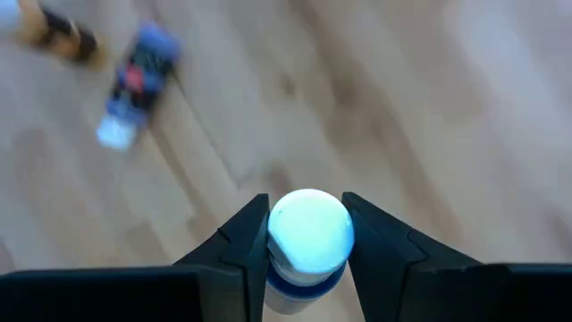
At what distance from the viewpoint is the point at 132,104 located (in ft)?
0.754

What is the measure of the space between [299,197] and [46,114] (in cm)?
29.1

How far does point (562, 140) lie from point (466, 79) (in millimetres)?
90

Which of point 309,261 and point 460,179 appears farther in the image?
point 460,179

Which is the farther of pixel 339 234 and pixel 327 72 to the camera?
pixel 327 72

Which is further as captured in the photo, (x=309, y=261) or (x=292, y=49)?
(x=292, y=49)

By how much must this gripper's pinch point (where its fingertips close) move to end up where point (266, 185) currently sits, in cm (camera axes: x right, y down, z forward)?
(-2.6, 0.5, 14.4)

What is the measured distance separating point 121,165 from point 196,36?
0.134 m

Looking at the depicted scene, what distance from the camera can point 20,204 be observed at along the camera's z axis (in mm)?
274

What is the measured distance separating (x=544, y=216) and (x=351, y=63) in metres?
0.201

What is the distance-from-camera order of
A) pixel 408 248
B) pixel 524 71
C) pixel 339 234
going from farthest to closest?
pixel 524 71
pixel 339 234
pixel 408 248

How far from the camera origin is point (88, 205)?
26.8 cm

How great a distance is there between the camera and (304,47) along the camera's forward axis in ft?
0.809

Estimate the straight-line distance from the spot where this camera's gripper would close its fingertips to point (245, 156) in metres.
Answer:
0.153

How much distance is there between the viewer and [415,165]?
24.2cm

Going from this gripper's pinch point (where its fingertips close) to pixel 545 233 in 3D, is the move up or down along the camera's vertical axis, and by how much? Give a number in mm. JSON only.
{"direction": "down", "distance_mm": 43}

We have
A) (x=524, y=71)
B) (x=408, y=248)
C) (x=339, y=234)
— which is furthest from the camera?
(x=524, y=71)

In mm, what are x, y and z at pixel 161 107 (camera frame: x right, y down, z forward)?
(-110, -45, 259)

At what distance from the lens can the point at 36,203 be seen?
0.272 metres

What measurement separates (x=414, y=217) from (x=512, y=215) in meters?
0.079

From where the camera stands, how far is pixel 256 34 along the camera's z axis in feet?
0.819

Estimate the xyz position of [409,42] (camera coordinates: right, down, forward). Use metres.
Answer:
(0.104, -0.096, 0.239)

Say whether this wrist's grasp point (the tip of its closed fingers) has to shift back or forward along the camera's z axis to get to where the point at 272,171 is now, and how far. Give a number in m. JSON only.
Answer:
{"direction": "forward", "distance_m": 0.143}

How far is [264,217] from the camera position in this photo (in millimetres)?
85

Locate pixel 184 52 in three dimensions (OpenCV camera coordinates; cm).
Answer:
(-8.8, -9.3, 25.5)

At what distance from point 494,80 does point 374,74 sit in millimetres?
96

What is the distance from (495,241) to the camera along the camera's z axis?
238 mm
